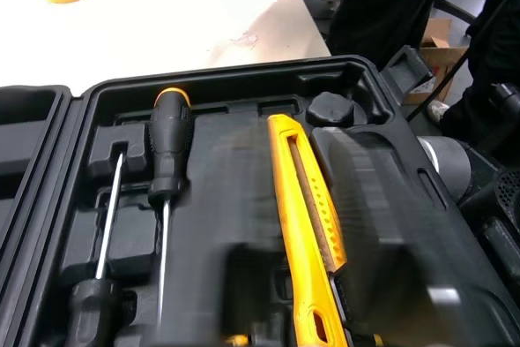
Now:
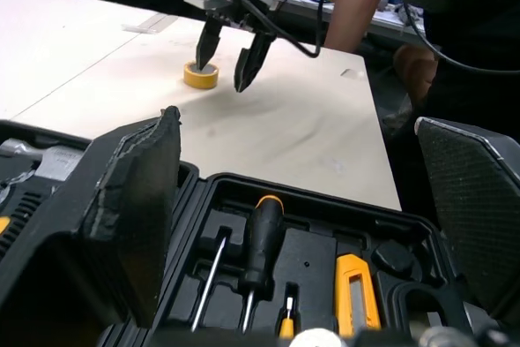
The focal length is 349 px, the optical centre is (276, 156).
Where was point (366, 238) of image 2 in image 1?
[297, 101]
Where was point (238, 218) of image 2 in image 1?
[134, 127]
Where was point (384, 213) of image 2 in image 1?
[309, 64]
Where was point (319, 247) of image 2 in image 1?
[241, 127]
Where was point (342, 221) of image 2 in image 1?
[264, 91]
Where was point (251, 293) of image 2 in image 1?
[166, 204]
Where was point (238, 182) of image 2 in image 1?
[125, 86]
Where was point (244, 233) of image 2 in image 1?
[145, 141]
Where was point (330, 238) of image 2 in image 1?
[252, 113]
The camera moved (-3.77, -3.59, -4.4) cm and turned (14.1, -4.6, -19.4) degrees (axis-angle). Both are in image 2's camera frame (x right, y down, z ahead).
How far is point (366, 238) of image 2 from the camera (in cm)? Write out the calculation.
Match in image 1: (297, 101)
Lens distortion: small
Without the rotation = (297, 101) rotated by (-14.1, 4.6, 19.4) degrees = (327, 201)
Parallax in x = 327 - 366 = -39 px
Pixels from centre = 327 - 276 = 51 px
Depth = (focal length * move right - pixels from centre * move ahead) / parallax = (349 * (-3.77) - 51 * (-4.4)) / (-39) = (-1315.73 - (-224.4)) / (-39) = -1091.33 / (-39) = 28.0 cm
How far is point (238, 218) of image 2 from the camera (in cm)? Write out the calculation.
Match in image 1: (134, 127)
Lens distortion: small
Without the rotation = (134, 127) rotated by (-14.1, 4.6, 19.4) degrees = (169, 172)
Parallax in x = 169 - 238 = -69 px
Pixels from centre = 169 - 276 = -107 px
Depth = (focal length * move right - pixels from centre * move ahead) / parallax = (349 * (-3.77) - (-107) * (-4.4)) / (-69) = (-1315.73 - 470.8) / (-69) = -1786.53 / (-69) = 25.9 cm
